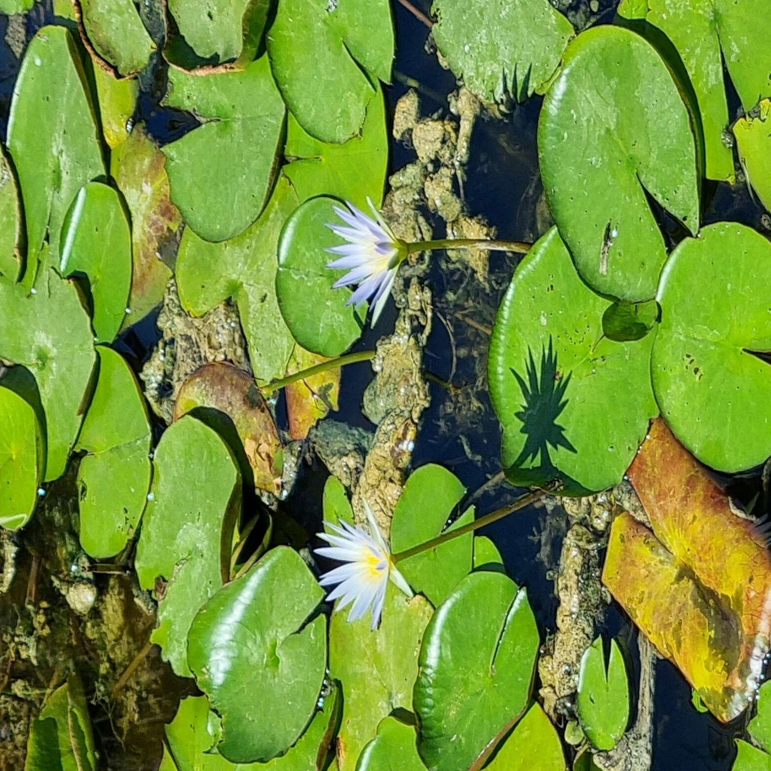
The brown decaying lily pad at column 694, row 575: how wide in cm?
12.3 centimeters
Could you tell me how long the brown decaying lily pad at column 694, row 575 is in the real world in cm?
23.6 centimeters
